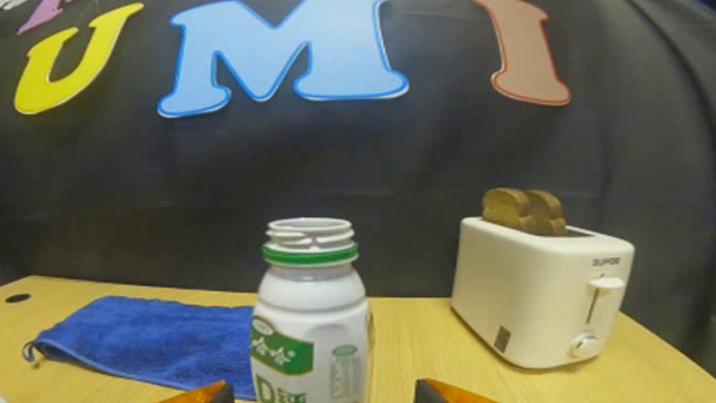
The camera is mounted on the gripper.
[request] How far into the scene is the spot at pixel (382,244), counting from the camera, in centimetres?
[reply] 50.6 cm.
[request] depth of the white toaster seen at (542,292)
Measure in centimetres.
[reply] 26.5 cm.
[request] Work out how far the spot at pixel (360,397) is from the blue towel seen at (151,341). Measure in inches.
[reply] 8.8 in.
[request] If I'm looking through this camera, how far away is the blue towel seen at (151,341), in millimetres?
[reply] 272 mm.
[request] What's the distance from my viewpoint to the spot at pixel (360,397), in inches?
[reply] 6.2 in.
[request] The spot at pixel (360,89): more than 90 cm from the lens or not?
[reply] No.
